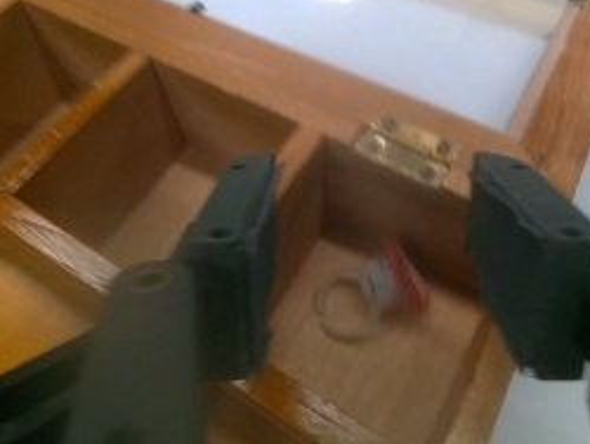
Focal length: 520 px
### distance from the red stone at (366, 296) to the brass hinge at (402, 147)? Roughly is fine.
52 millimetres

### Please report the distance between the lens and the brass hinge. Roughly is fine.
136 millimetres

### Please tell me the depth of the red stone as seen from the camera. Roughly is fine.
160 millimetres

